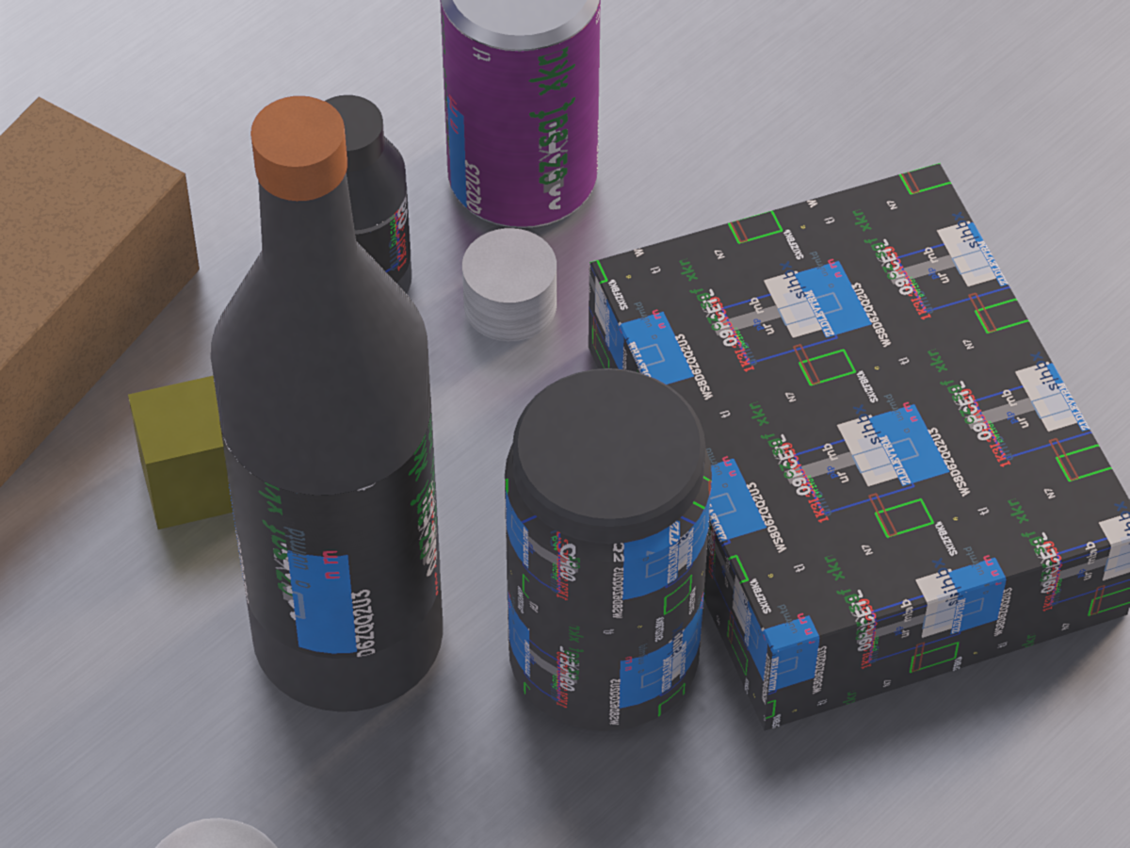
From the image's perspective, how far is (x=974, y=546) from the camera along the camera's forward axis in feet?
3.975

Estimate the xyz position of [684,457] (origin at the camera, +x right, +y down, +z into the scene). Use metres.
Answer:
(0.042, 0.012, 1.130)

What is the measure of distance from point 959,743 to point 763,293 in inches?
7.81

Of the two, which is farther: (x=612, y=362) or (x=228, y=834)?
(x=612, y=362)

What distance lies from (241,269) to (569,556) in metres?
0.296

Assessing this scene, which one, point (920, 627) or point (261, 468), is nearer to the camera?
point (261, 468)

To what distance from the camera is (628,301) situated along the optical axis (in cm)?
128.0

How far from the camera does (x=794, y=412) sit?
1248 millimetres

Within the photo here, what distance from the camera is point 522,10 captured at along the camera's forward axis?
128.7cm

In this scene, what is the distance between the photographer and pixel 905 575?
3.949 ft

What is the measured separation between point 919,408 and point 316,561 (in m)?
0.257

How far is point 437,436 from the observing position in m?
1.313

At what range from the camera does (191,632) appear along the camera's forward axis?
1258 mm

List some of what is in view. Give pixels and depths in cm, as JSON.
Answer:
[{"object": "bottle", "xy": [328, 435], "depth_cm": 108.6}, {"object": "can", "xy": [521, 106], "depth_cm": 130.9}]

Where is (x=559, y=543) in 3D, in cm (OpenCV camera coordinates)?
(-0.2, 4.2, 113.0)

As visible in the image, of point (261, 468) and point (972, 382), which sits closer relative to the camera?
point (261, 468)

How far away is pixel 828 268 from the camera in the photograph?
129.0cm

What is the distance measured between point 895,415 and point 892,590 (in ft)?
0.267
